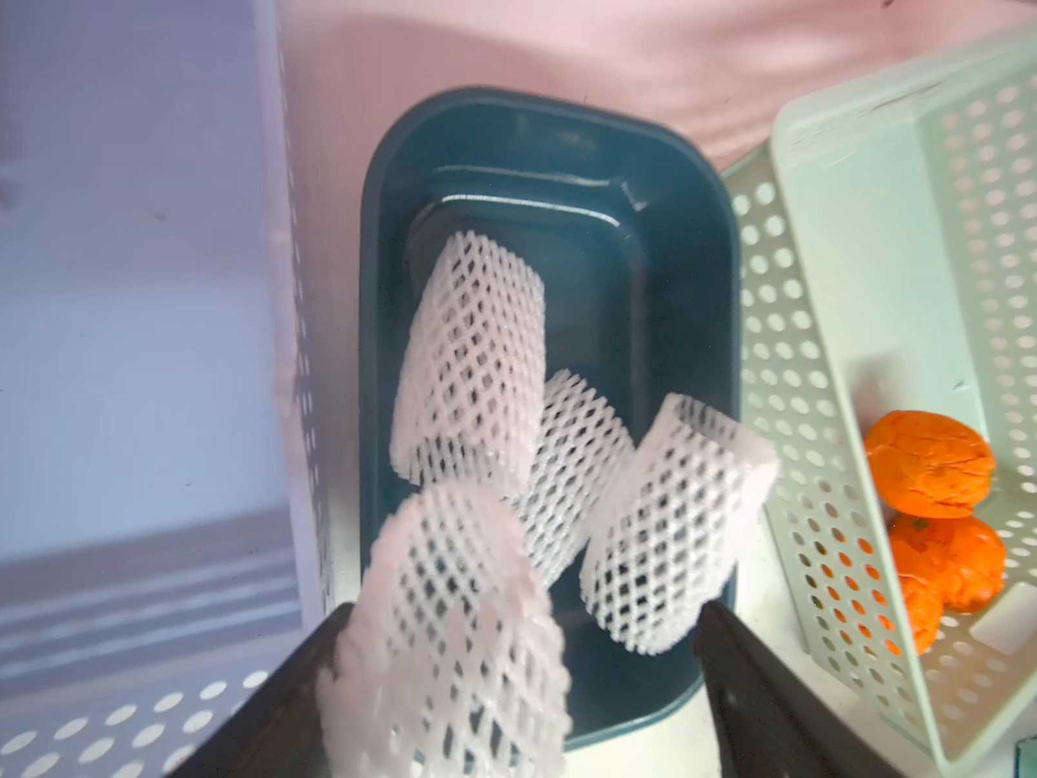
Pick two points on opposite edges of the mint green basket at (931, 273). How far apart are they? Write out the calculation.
True size ≈ 33.8 cm
Edge pixels: (885, 71), (996, 739)
Size in pixels = √((996 - 885)² + (739 - 71)²) = 677 px
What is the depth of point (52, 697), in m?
0.171
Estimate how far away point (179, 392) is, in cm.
18.5
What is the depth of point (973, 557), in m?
0.280
